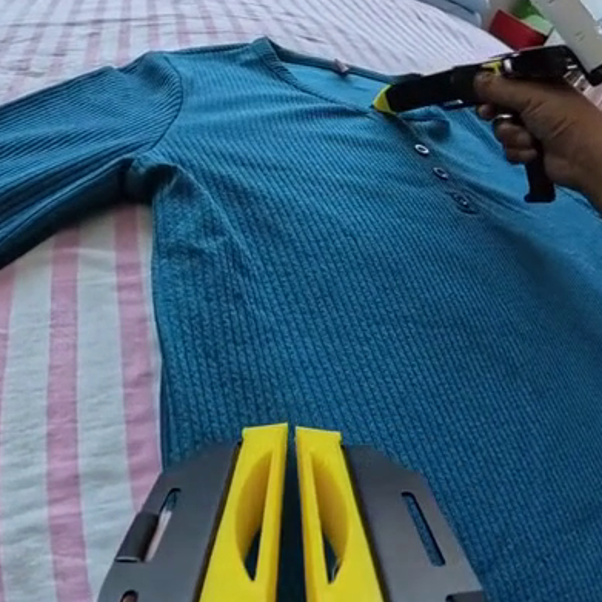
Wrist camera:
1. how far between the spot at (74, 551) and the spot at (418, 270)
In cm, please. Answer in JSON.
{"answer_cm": 33}
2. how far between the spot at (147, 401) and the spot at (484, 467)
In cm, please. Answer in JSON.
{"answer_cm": 23}
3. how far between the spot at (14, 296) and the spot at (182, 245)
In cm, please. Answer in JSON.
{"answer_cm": 12}
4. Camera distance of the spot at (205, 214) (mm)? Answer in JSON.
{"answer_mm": 318}
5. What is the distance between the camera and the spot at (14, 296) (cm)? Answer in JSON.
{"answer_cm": 26}
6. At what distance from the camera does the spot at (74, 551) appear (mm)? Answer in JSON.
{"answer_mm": 173}
